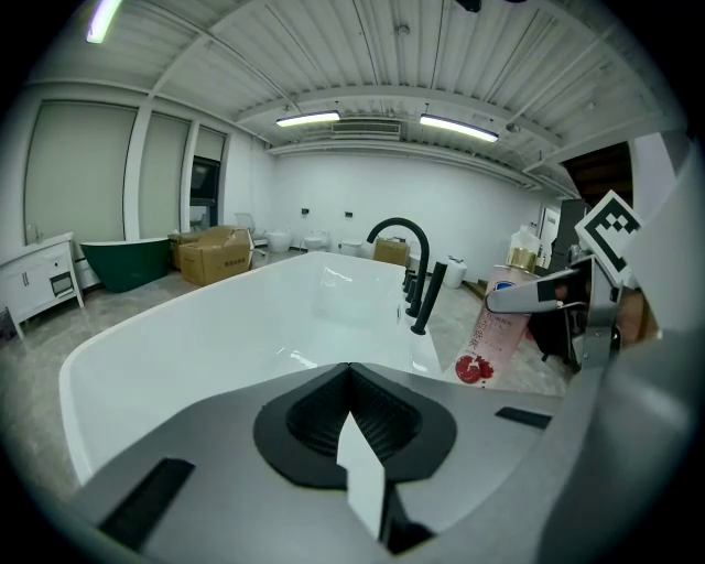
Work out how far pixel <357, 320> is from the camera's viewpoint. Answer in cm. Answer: approximately 117.2 cm
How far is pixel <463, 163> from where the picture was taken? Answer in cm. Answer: approximately 244.2 cm
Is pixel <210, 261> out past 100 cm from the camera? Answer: yes
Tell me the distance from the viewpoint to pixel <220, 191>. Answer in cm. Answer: approximately 259.2 cm
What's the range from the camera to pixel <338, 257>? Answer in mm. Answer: approximately 1267 mm
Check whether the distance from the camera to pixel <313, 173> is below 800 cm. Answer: yes
